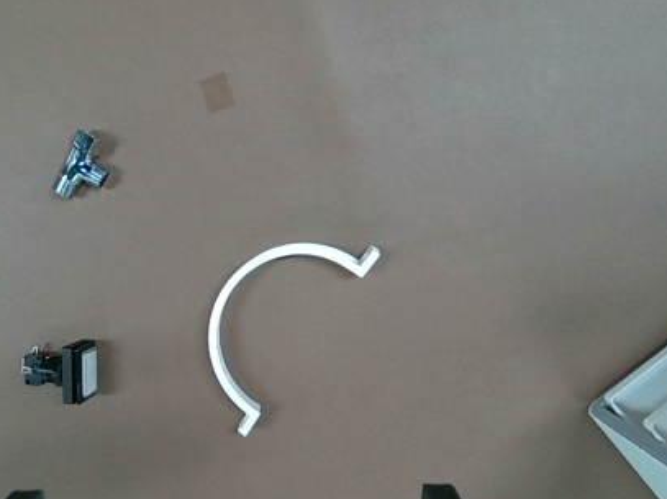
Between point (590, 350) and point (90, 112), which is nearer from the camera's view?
point (90, 112)

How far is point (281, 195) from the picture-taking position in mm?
549

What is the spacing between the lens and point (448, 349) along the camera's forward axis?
0.571m

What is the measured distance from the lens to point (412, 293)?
0.565 metres

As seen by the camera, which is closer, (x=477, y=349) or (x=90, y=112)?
(x=90, y=112)

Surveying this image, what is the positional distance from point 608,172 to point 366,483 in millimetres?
347

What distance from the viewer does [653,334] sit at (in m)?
0.586

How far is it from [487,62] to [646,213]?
0.192 m

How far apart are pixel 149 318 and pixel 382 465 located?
0.247 meters

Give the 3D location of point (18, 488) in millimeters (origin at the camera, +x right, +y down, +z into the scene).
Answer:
(-285, 217, 546)

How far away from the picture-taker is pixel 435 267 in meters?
0.565

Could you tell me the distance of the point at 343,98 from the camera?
54.8 cm

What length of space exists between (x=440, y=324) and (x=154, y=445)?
27.6cm

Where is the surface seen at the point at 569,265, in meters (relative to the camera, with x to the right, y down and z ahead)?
(0.205, 0.015, 0.575)

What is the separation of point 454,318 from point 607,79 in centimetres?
24.3

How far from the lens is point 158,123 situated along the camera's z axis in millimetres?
536

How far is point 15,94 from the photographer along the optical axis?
0.524m

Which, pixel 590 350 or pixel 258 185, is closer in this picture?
pixel 258 185

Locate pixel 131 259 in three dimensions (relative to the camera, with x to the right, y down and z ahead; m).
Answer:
(-0.176, 0.009, 0.542)

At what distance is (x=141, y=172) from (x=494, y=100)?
309 millimetres

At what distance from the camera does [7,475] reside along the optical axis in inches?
21.46
